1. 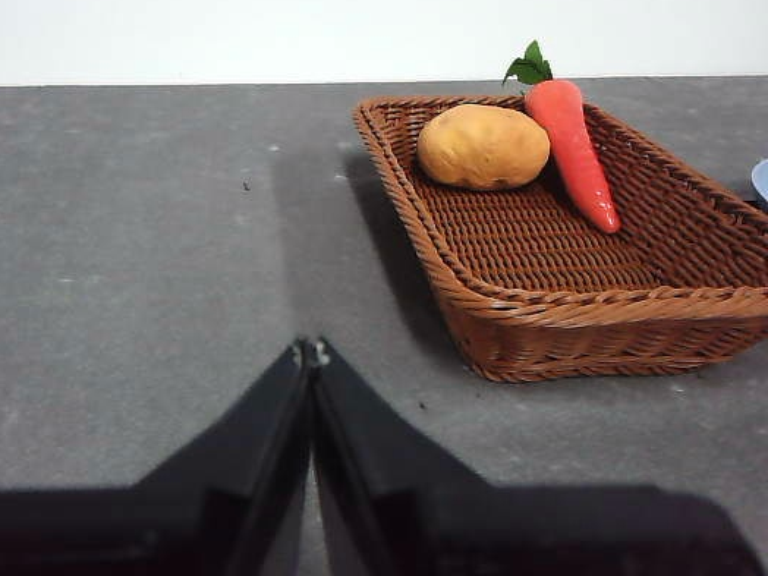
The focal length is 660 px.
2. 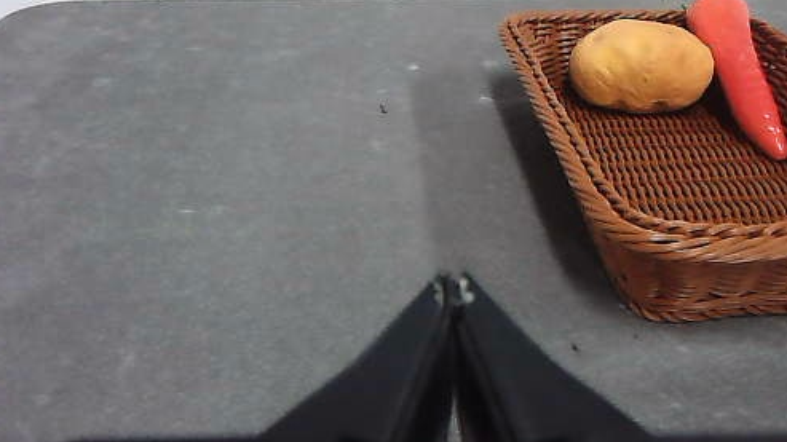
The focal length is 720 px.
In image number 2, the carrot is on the right.
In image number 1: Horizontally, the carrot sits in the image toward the right.
